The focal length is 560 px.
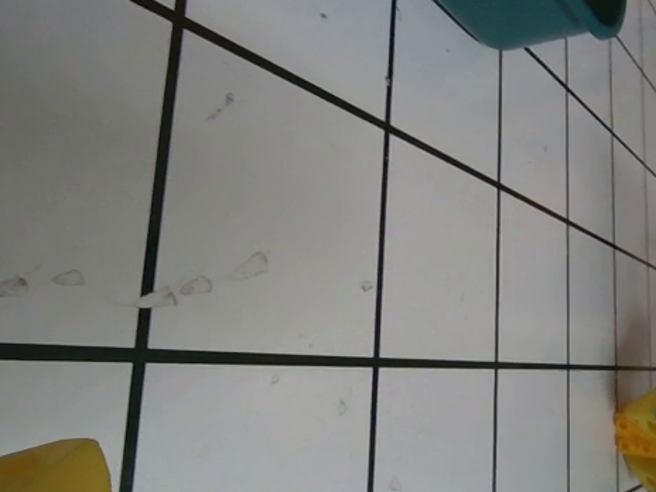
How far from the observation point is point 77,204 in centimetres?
14.9

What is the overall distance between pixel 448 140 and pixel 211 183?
5.61 inches

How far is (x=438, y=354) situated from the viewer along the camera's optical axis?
25.6 cm

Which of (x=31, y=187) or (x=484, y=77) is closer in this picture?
(x=31, y=187)

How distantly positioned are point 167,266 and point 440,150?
155 mm

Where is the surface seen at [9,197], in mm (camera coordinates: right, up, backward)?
(-75, 11, -138)

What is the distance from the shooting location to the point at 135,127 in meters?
0.162

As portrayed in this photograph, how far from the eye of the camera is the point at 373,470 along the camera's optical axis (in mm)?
218

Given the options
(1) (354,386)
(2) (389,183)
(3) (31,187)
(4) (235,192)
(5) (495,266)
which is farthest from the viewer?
(5) (495,266)

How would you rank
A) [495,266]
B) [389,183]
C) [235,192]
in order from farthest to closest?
[495,266] → [389,183] → [235,192]

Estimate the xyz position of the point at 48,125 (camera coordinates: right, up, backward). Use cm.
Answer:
(-6.9, 3.0, -14.6)

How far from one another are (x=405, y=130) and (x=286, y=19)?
0.242 feet

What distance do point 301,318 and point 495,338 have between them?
14.0 centimetres

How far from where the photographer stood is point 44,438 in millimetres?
138

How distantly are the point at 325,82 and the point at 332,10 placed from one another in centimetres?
3.1

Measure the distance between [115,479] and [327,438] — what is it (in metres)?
0.077

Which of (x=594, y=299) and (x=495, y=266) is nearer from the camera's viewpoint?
(x=495, y=266)

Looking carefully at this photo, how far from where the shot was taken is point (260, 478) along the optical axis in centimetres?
18.0

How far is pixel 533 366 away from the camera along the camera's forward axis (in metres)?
0.323

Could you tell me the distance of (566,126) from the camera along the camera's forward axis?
0.391 m

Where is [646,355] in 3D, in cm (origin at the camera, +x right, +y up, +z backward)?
(29.6, -10.2, -49.1)

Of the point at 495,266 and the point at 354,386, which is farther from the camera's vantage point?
the point at 495,266

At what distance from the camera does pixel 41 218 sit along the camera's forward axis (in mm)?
142
